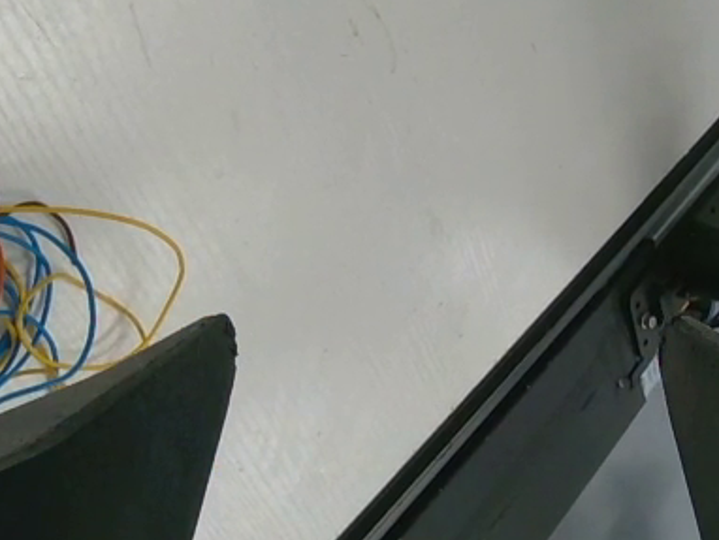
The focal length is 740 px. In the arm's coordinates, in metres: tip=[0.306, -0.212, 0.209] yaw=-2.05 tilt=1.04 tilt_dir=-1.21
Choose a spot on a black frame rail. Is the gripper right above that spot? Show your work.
Black frame rail: at (486, 480)
Going straight down, the gripper lands at: (66, 228)
Error right in the picture ~ 0.246 m
Error up in the picture ~ -0.199 m
Picture right, in the arm's axes = (cos(yaw), sin(yaw)) = (cos(-2.05), sin(-2.05)) = (-0.461, -0.887)
Picture up, in the arm's axes = (-sin(yaw), cos(yaw)) = (0.887, -0.461)
Move = error right * picture right + error up * picture up = 0.246 * (-0.461, -0.887) + (-0.199) * (0.887, -0.461) = (-0.290, -0.126) m
Goal = tip + move = (0.306, -0.212) + (-0.290, -0.126) = (0.016, -0.338) m
Distance to move = sqrt((-0.290)**2 + (-0.126)**2) = 0.316 m
Lined up (within 0.02 m)? 0.316 >= 0.02, so no
